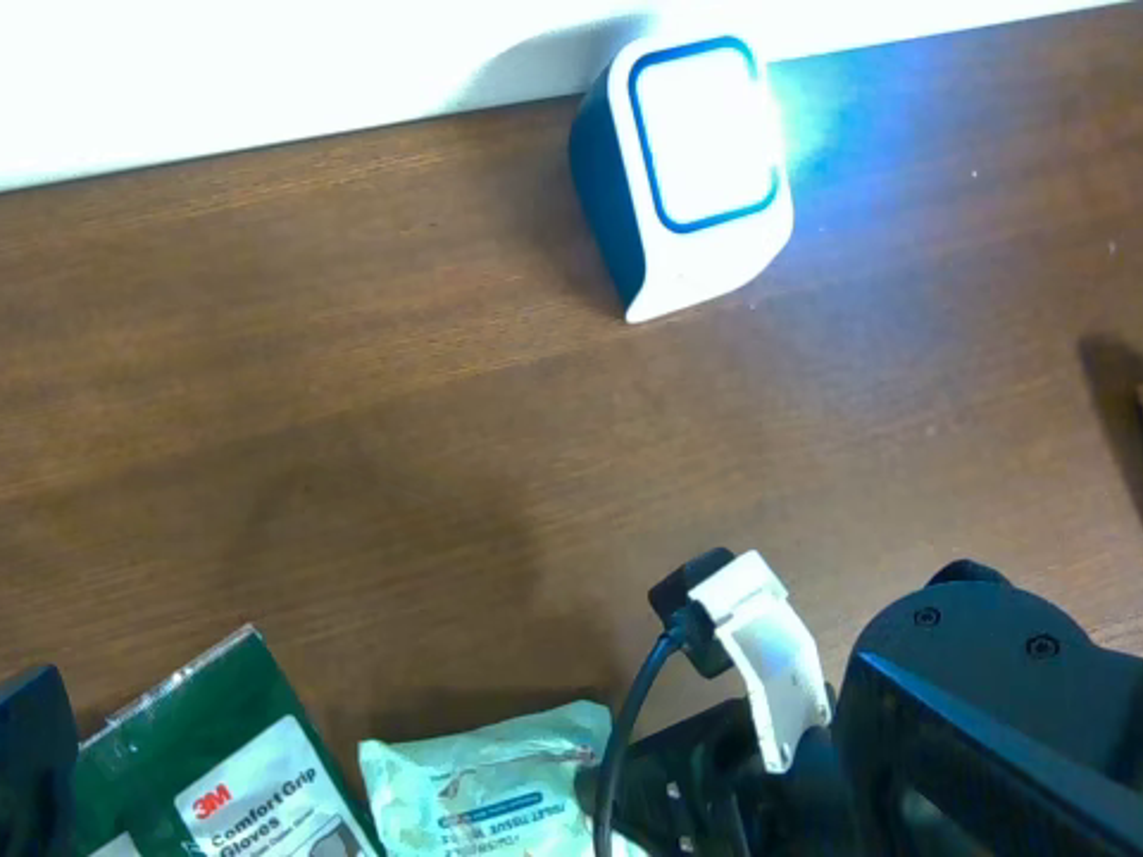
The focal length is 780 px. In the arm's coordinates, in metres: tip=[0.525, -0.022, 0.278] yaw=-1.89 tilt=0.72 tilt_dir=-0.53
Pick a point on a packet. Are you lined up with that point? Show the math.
Packet: at (205, 774)
Going straight down, the gripper lands at: (347, 639)
Gap right in the picture ~ -0.059 m
Gap up in the picture ~ -0.057 m
Picture right, in the arm's axes = (cos(yaw), sin(yaw)) = (cos(-1.89), sin(-1.89)) = (-0.314, -0.949)
Picture up, in the arm's axes = (-sin(yaw), cos(yaw)) = (0.949, -0.314)
Move = gap right * picture right + gap up * picture up = -0.059 * (-0.314, -0.949) + (-0.057) * (0.949, -0.314) = (-0.036, 0.074) m
New position = tip + move = (0.525, -0.022) + (-0.036, 0.074) = (0.489, 0.052) m
Length of the move = sqrt((-0.036)**2 + 0.074**2) = 0.082 m
Lined up (within 0.02 m)? 0.082 >= 0.02, so no
